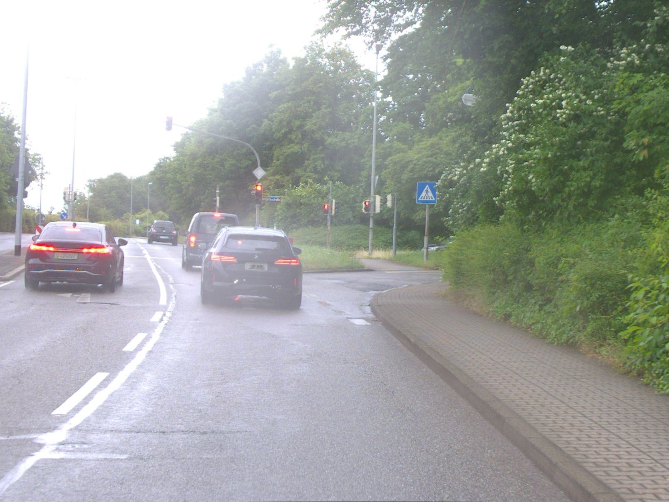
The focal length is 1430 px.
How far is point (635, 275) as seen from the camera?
53.1 feet

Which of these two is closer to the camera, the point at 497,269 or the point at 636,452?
the point at 636,452

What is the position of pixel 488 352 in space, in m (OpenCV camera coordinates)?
(1.80, 1.17, 16.71)

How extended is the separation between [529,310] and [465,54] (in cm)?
662

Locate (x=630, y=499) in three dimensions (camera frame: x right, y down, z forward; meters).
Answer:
(1.57, 1.31, 7.59)

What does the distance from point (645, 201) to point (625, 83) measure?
2112 mm

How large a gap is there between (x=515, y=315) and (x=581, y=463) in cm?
1341

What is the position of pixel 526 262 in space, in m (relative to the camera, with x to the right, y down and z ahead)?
(2.97, 0.18, 22.12)

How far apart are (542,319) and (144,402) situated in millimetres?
8739

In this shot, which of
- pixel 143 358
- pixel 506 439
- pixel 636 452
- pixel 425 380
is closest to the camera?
pixel 636 452

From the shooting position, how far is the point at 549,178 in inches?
838

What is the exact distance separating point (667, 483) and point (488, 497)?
1017mm

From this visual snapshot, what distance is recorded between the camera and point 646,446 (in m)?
9.37

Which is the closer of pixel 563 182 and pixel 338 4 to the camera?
pixel 563 182

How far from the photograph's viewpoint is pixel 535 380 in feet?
44.4

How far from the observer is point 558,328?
18.4 m

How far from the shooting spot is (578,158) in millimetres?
20875

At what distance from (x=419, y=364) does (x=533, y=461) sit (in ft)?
22.3

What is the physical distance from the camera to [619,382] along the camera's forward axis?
1359 centimetres

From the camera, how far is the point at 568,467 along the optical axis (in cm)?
867

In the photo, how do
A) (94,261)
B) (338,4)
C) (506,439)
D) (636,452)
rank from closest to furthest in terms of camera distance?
(636,452), (506,439), (338,4), (94,261)

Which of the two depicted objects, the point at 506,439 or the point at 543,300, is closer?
the point at 506,439

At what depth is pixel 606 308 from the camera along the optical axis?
52.8ft
